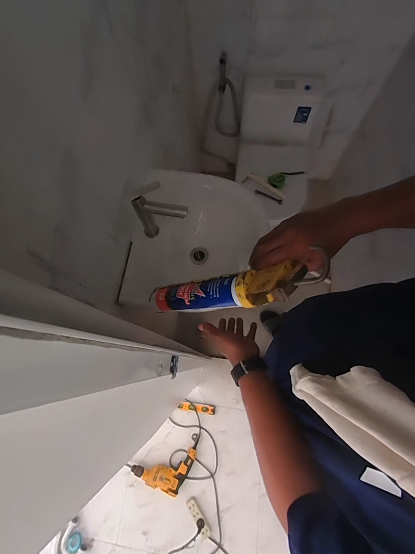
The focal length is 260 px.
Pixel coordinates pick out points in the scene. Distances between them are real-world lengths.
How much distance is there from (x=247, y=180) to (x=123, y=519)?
1.770 metres

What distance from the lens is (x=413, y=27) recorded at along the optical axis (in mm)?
891

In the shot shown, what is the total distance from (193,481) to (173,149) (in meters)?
1.620

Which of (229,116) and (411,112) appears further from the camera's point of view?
(229,116)

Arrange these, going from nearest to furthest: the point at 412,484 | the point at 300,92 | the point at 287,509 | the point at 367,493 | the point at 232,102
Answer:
the point at 412,484 → the point at 367,493 → the point at 287,509 → the point at 300,92 → the point at 232,102

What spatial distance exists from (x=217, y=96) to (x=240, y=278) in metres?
1.420

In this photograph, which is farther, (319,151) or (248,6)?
(319,151)

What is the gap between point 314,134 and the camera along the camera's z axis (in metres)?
1.305

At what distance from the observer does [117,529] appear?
1.304m

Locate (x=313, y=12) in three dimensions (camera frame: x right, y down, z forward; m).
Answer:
(0.439, -1.100, 1.044)

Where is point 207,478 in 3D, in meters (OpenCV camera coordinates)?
(-0.004, 0.976, 1.279)

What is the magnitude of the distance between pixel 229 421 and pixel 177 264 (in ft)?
3.118

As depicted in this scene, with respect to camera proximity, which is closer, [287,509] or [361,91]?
[287,509]

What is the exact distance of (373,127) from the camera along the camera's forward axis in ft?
4.344

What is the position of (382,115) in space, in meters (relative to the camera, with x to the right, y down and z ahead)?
(0.859, -0.795, 1.254)

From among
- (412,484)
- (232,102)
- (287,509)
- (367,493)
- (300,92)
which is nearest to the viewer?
(412,484)

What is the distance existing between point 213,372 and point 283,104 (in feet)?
4.541

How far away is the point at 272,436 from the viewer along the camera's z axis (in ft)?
1.352

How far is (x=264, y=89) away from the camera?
1251 mm

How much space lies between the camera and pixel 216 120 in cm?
152.1

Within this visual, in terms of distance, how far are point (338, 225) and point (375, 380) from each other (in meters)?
0.223

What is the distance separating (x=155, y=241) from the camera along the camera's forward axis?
762 millimetres

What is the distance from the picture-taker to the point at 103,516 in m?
1.313
